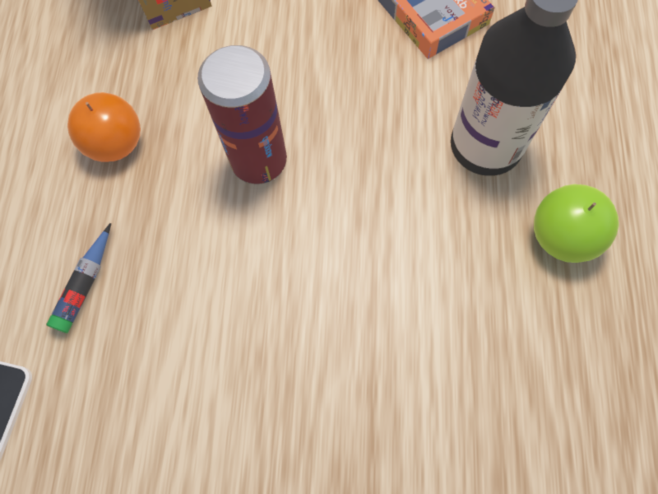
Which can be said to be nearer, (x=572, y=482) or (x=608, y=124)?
(x=572, y=482)

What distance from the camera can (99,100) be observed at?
0.506 metres

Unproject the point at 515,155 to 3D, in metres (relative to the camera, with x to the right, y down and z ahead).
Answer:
(0.160, -0.079, 0.502)

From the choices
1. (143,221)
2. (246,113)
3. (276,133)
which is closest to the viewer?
(246,113)

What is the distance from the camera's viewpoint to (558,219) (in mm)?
461

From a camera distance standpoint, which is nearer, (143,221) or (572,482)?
(572,482)

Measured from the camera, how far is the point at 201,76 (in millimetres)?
418

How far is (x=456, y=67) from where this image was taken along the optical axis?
57.4 cm

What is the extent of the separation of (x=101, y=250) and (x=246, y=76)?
20.7 centimetres

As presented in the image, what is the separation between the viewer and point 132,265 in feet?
1.685

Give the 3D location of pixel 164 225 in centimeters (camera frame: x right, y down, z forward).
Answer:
(-14.9, -2.0, 52.6)

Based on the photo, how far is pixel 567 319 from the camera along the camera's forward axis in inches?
19.17

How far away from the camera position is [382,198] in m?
0.529

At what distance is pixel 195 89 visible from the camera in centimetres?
57.4

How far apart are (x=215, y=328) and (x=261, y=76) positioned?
0.691 feet

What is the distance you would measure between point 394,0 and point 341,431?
1.335 feet

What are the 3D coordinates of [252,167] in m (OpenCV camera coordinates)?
(-0.066, -0.068, 0.501)

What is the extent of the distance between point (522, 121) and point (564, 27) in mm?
77

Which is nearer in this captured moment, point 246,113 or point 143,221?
point 246,113

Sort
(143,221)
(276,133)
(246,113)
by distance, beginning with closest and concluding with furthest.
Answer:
(246,113) → (276,133) → (143,221)

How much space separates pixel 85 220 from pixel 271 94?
0.222 m

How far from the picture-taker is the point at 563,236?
460mm

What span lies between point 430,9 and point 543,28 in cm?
21.1
